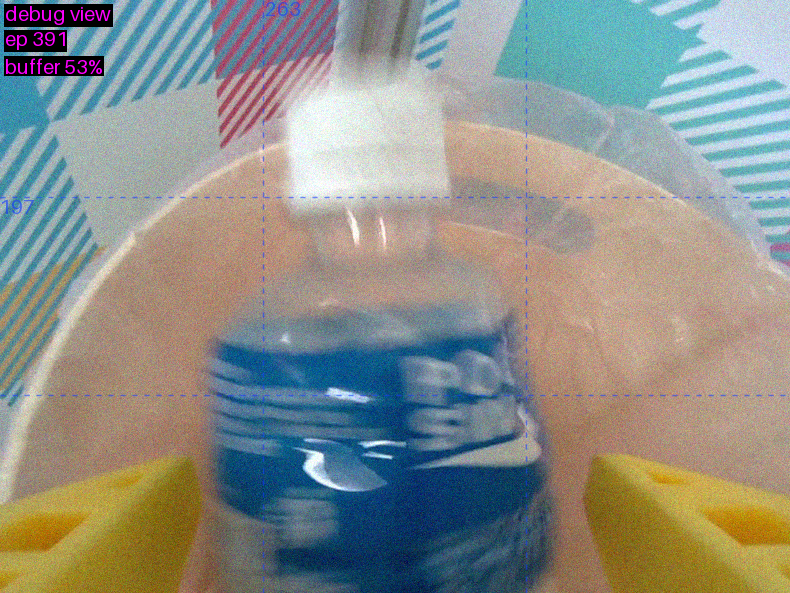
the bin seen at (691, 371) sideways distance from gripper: Right by 6 inches.
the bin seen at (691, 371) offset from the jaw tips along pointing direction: 5 inches.
